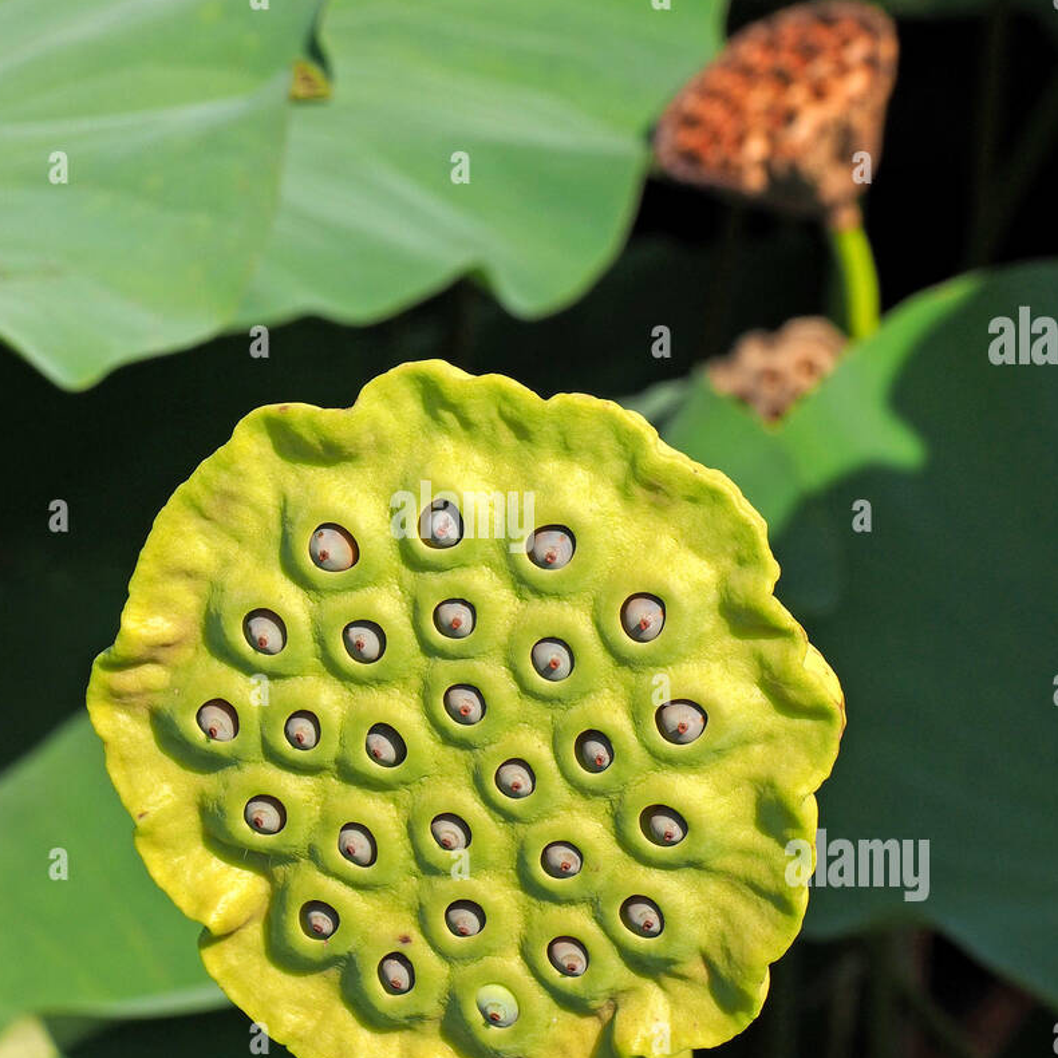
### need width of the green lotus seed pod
10.3 centimeters

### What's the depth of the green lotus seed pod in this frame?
35.2 centimeters

